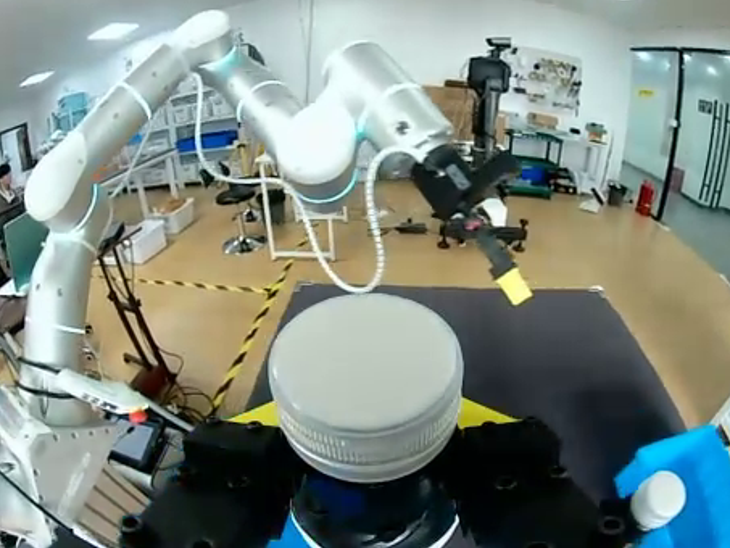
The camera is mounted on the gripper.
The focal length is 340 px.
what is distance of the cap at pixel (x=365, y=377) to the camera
I'd estimate 0.07m.
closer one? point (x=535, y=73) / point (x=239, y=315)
Point (x=239, y=315) sits closer.
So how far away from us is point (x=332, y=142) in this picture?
Close to 0.38m.
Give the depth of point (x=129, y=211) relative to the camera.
Depth: 3.09m.
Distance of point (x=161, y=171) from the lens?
I'd estimate 3.63m.
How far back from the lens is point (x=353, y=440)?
Around 0.06m.
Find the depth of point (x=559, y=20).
The camera is 2.85m from point (x=559, y=20).
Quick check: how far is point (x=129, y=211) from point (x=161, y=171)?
Around 0.81m.
